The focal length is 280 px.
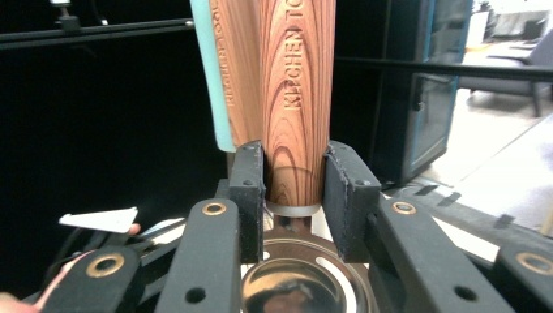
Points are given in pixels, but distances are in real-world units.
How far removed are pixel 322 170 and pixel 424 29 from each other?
4.873ft

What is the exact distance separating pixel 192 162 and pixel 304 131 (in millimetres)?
1244

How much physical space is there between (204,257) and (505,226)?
1.794 meters

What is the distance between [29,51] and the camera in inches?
33.49

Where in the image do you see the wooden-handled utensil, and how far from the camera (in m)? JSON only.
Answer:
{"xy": [296, 98], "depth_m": 0.092}

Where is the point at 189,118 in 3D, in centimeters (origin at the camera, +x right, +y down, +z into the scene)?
(-36.6, -16.3, 120.6)

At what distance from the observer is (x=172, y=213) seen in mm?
1307

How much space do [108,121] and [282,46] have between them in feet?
3.725

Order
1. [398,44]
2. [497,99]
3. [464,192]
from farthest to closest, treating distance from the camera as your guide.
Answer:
[497,99] > [464,192] > [398,44]

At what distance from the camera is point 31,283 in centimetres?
103.8

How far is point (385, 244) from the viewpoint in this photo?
6.7 centimetres

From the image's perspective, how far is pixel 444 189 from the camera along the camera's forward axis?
172.0 centimetres

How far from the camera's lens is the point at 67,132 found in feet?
3.192

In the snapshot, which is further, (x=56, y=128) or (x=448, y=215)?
(x=448, y=215)

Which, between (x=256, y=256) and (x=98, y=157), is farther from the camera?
(x=98, y=157)

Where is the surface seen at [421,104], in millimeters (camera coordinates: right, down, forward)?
(764, -268, 1474)

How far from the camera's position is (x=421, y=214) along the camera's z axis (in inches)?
2.71

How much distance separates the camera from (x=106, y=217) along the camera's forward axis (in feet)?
1.209
